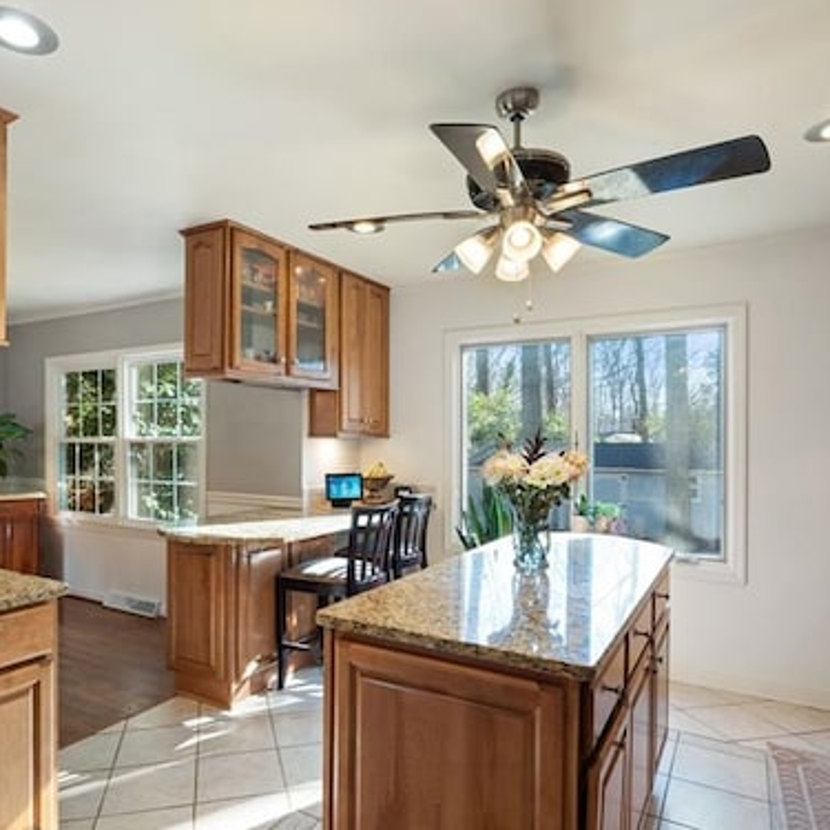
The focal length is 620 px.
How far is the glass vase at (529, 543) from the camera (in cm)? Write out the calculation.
Edges: (531, 512), (531, 575)
Physical size ≈ 22.4 cm
Size in the image = 575 − 512 = 63 px
Depth = focal length × physical size ÷ size in the image = 620 × 22.4 ÷ 63 = 220.4 cm
